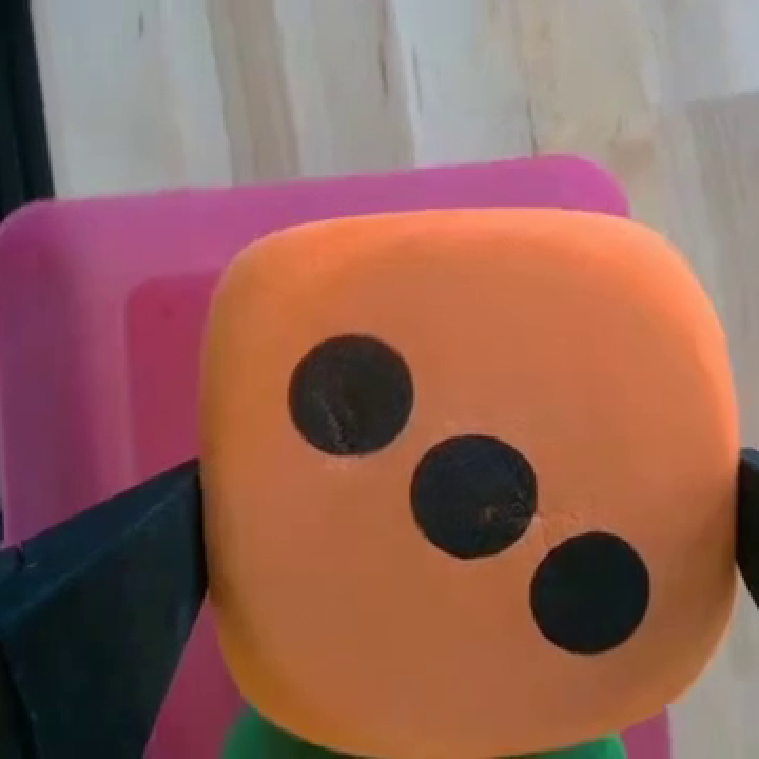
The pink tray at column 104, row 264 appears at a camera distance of 21.5 cm.
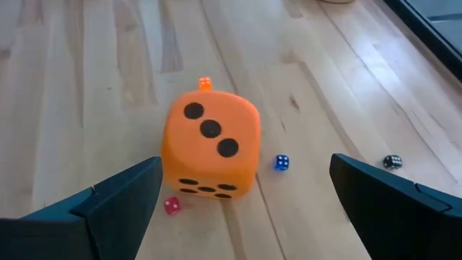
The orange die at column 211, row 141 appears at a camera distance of 18.6 cm.
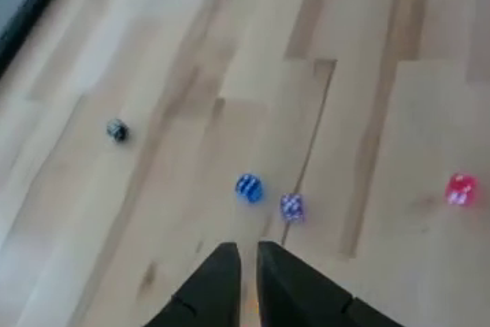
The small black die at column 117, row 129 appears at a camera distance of 36.5 cm.
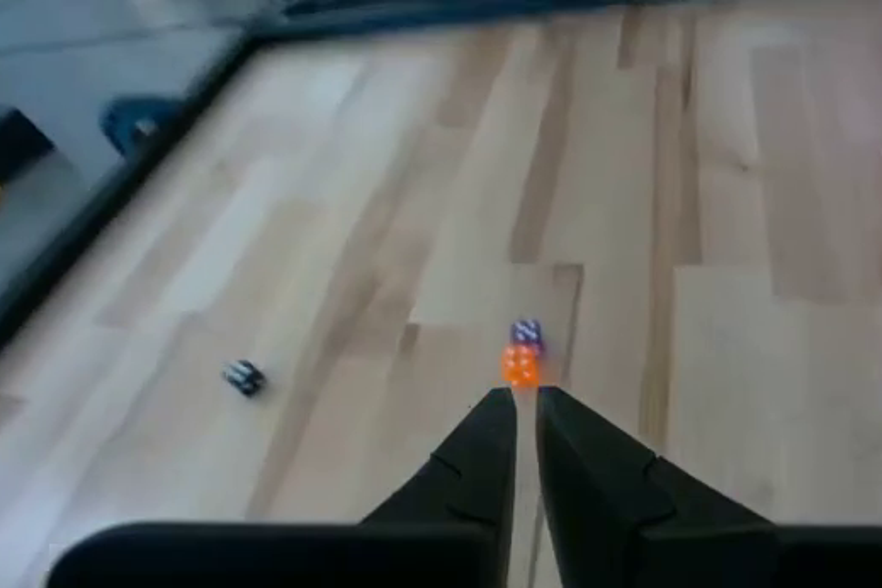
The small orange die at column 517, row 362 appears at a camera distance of 25.3 cm.
